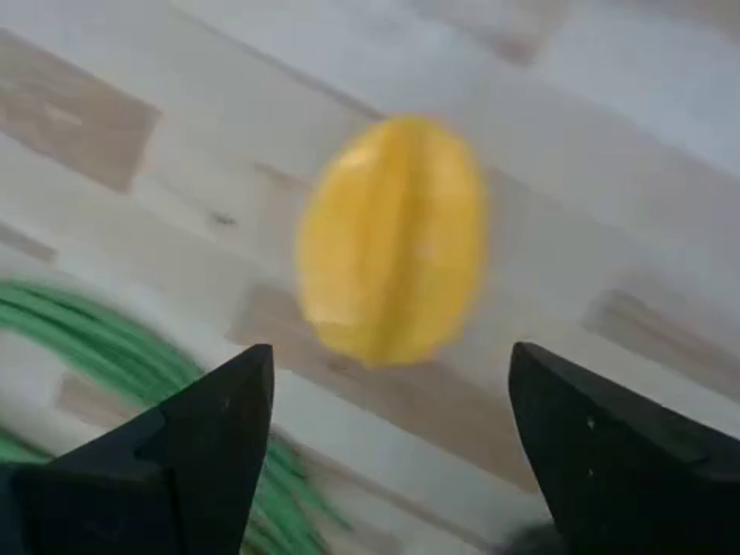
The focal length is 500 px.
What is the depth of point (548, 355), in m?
0.10
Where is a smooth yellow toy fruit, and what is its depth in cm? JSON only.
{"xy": [390, 244], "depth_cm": 18.1}
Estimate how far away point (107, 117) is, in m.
0.24
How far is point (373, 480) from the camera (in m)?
0.27
